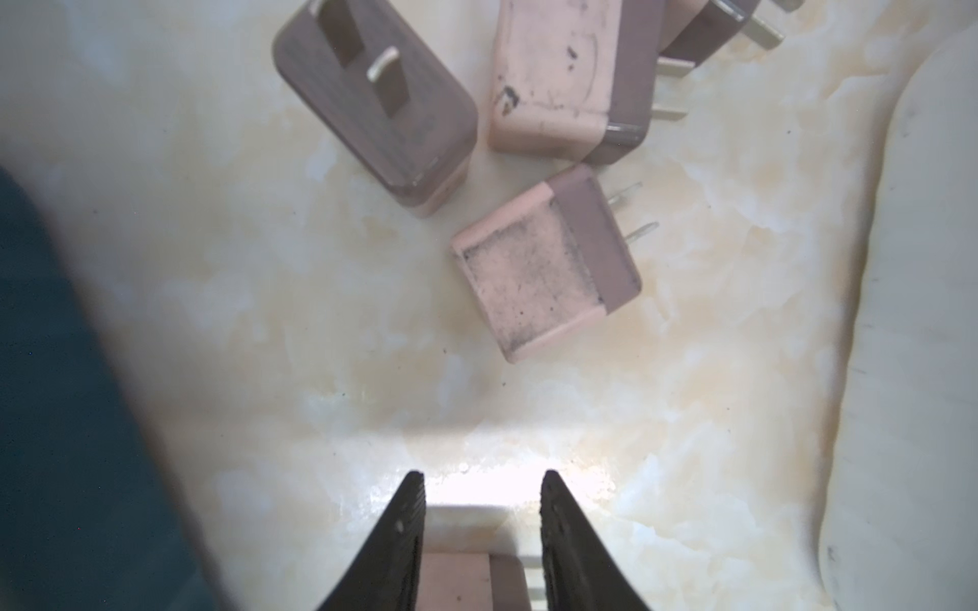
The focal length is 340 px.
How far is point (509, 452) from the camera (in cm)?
12.6
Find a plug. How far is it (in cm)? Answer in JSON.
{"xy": [402, 141], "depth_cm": 7.3}
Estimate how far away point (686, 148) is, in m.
0.122
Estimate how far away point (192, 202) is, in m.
0.110
